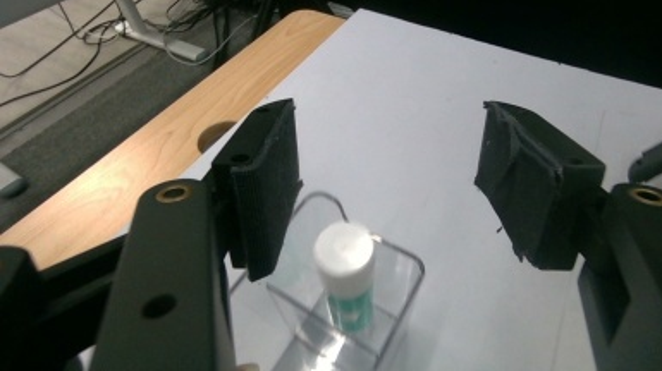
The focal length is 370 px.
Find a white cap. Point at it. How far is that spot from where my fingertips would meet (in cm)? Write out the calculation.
Where the fingertips would meet: at (381, 148), depth ≈ 10.8 cm
White cap: at (343, 246), depth ≈ 15.8 cm
Ahead = object depth - fingertip depth = 15.8 - 10.8 = 5.0 cm
Right of the fingertips ≈ -1.4 cm
Down from the fingertips ≈ 3.9 cm
Straight-line distance = sqrt(ahead^2 + right^2 + down^2) = sqrt(5.0^2 + (-1.4)^2 + 3.9^2) = 6.5 cm
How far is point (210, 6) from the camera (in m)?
1.660
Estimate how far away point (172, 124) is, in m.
0.372
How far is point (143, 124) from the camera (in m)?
1.242
